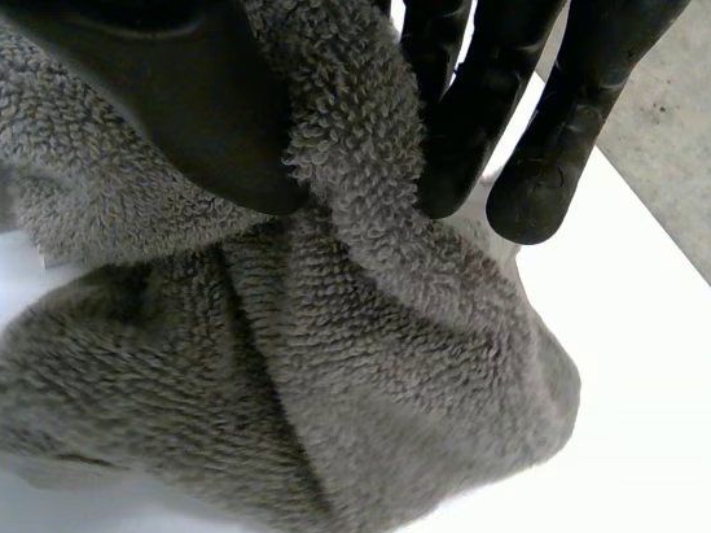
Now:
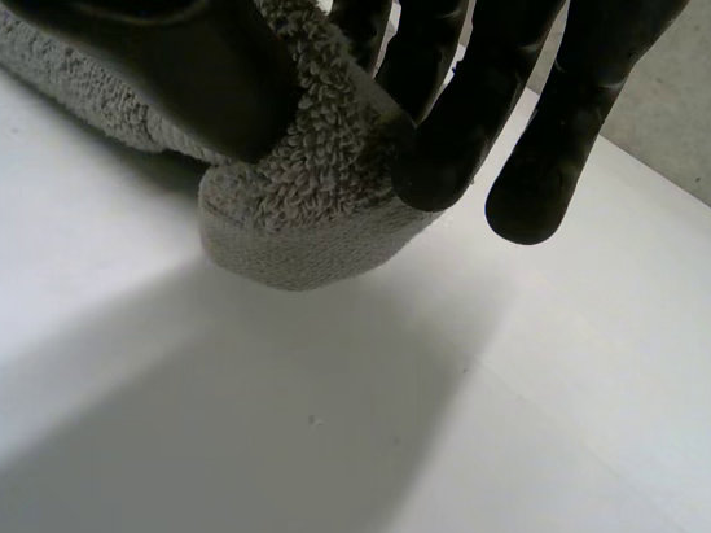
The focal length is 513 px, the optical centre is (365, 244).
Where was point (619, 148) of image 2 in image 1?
[654, 217]
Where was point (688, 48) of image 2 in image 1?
out of view
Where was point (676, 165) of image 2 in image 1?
[706, 253]
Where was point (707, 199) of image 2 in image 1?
out of view
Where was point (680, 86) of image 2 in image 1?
out of view
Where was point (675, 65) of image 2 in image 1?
out of view
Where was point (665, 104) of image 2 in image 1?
out of view
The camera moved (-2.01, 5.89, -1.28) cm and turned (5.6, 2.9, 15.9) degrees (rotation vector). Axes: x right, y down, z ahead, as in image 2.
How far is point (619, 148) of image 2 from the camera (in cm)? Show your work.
Same point in image 1: (654, 217)
Lens distortion: small
Corrected for the turn = (654, 217) rotated by (-5.6, -2.9, -15.9) degrees = (608, 195)
Parallax in y = 195 - 148 = 47 px
Pixels from centre = 195 - 244 = -49 px
Depth = (focal length * move down - pixels from centre * move ahead) / parallax = (513 * 5.89 - (-49) * (-1.28)) / 47 = (3021.57 - 62.72) / 47 = 2958.85 / 47 = 63.0 cm
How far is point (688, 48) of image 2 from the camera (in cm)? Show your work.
Same point in image 1: out of view, so can't triangulate
Estimated depth ≈ 56.0 cm
